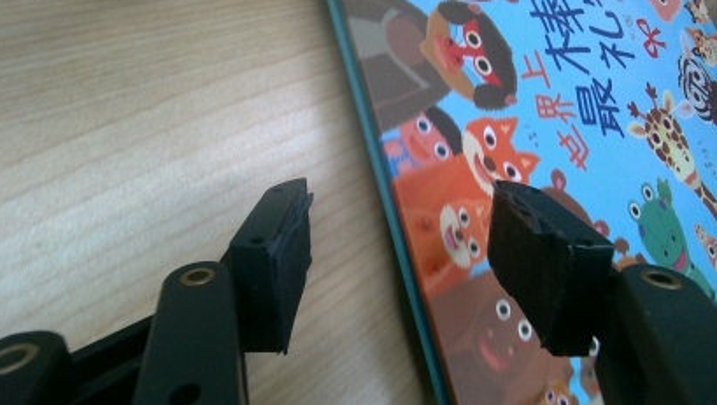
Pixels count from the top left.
(1) What is the depth value of the surface at (276, 86)?
Solution: About 124 millimeters
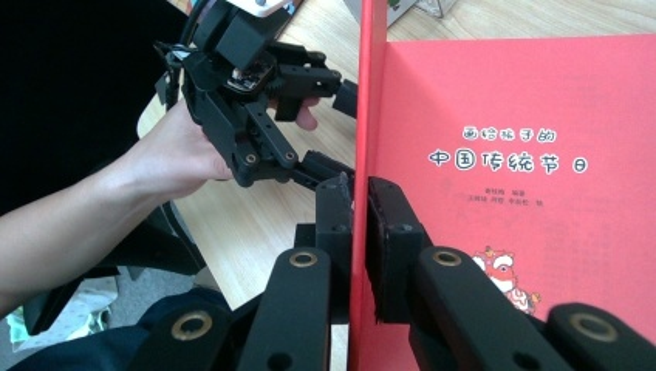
(2) What is the depth value of the surface at (222, 108)?
Solution: About 193 millimeters
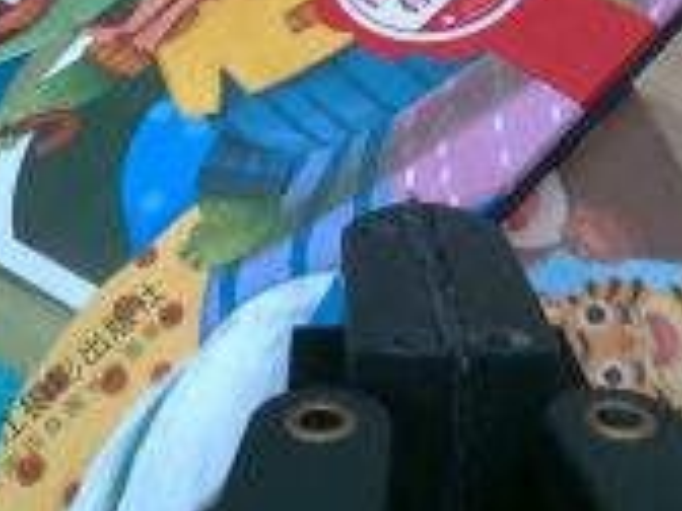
(3) What is the depth value of the surface at (489, 326)?
Solution: About 76 millimeters
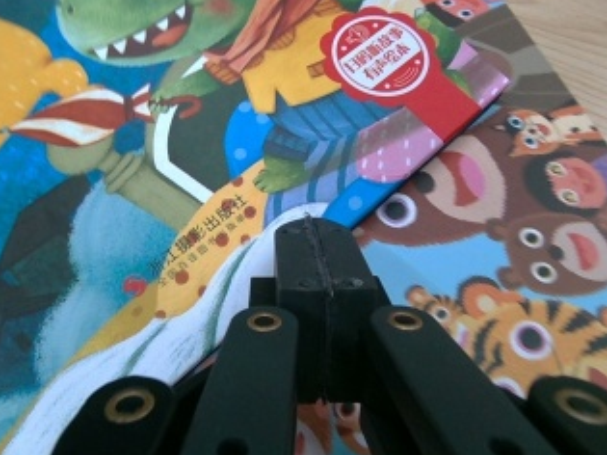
(4) What is the depth value of the surface at (232, 241)?
Solution: About 99 millimeters
